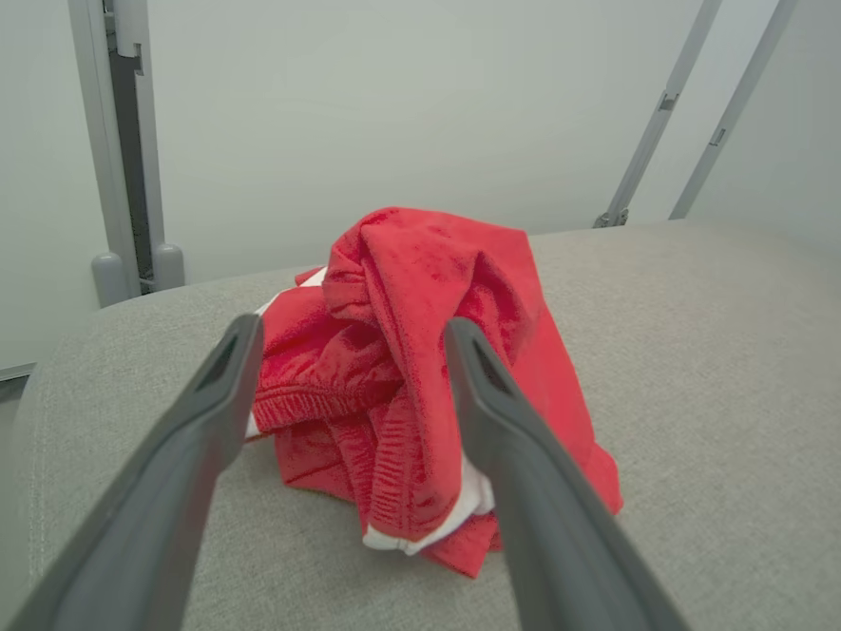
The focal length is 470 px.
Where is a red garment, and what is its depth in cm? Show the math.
Location: (355, 408)
Endpoints: (402, 208), (446, 515)
Span in pixels = √((446 - 402)² + (515 - 208)²) = 310 px
True span ≈ 11.9 cm
Distance = focal length · true span / span in pixels = 470 · 11.9 / 310 = 18.0 cm
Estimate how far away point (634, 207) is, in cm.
112.2
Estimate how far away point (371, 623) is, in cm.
19.5
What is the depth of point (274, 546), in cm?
21.8
